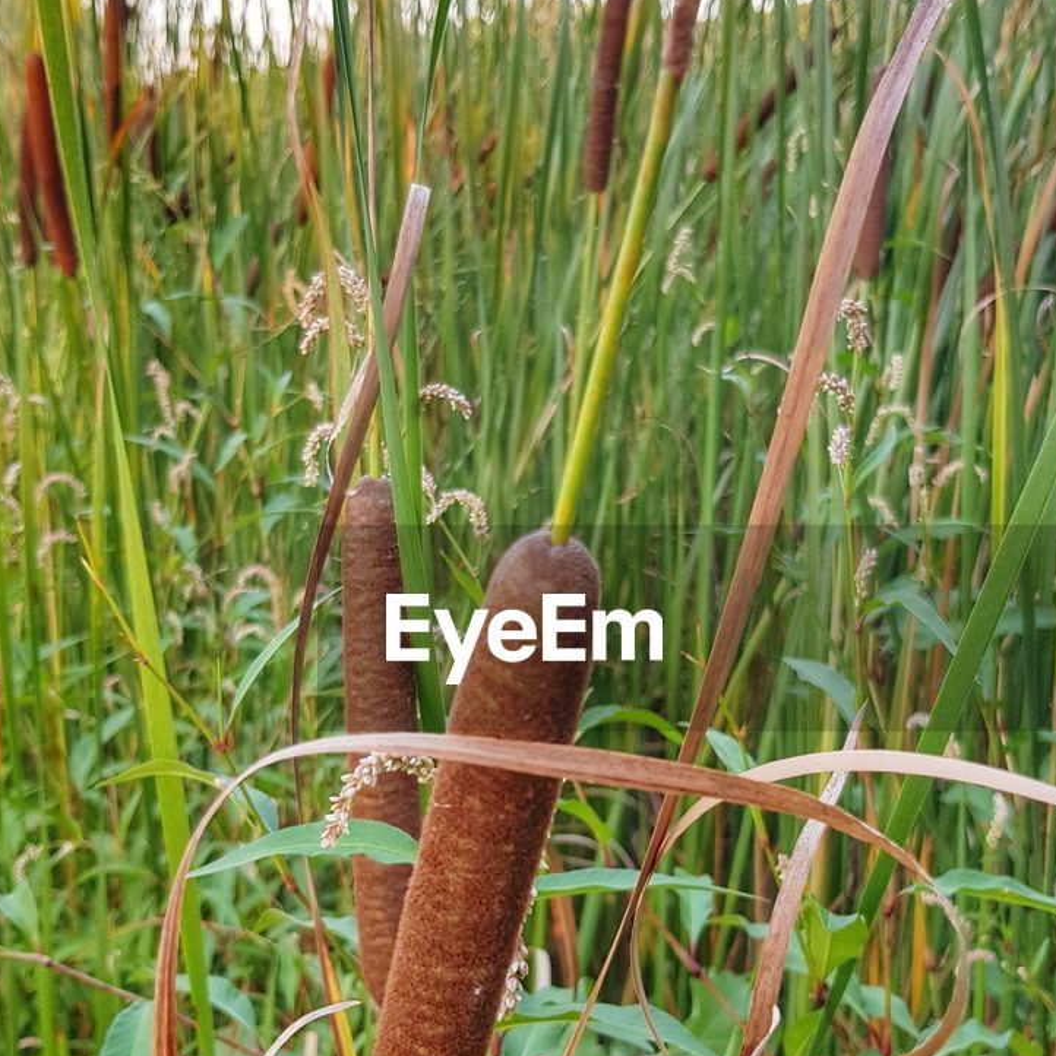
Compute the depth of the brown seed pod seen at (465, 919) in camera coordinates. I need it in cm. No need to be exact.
31 centimetres.

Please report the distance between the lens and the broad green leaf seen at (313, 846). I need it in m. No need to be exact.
0.38 metres.

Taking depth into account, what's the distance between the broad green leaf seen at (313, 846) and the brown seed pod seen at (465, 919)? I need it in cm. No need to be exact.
9 centimetres.

